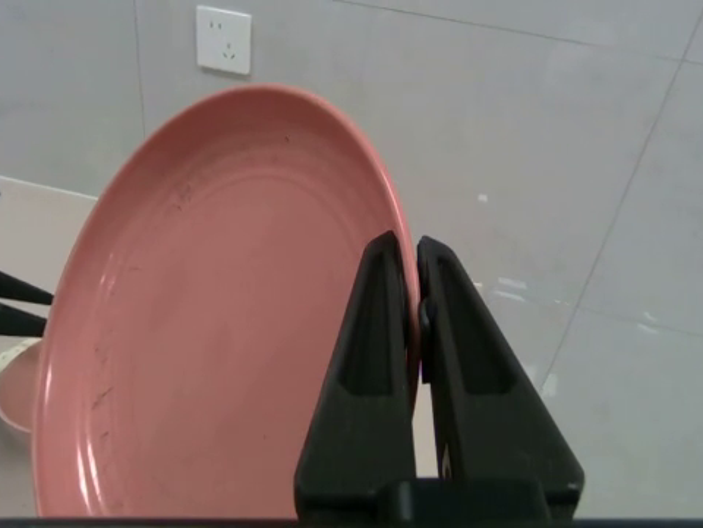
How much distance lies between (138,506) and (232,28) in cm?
72.0

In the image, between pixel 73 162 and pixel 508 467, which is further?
pixel 73 162

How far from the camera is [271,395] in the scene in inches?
5.92

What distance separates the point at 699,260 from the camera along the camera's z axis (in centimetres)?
69.7

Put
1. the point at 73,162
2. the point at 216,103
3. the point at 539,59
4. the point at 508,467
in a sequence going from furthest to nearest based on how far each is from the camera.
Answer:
the point at 73,162, the point at 539,59, the point at 216,103, the point at 508,467

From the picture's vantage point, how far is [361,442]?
0.221ft

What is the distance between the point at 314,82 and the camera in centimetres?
72.2

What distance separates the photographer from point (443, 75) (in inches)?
26.28

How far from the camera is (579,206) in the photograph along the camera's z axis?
706 millimetres

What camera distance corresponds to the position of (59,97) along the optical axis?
34.42 inches

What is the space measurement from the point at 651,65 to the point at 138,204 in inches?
26.04

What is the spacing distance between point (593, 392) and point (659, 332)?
0.578ft

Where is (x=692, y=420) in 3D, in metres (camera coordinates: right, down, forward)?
(0.643, 0.295, 0.853)

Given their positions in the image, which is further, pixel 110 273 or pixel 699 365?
pixel 699 365

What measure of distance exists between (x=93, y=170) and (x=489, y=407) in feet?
3.403

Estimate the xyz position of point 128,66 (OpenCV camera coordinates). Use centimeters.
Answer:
(-37.2, -32.9, 80.4)

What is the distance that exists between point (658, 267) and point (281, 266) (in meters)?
0.758

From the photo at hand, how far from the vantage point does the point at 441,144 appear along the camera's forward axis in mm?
720

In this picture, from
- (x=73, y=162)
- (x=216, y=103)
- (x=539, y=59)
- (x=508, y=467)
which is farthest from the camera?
(x=73, y=162)

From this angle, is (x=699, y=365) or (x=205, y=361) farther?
(x=699, y=365)

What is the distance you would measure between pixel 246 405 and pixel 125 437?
0.050 m

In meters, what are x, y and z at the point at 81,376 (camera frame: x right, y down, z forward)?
(-0.100, 0.042, 0.180)

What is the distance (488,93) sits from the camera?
66.1 cm
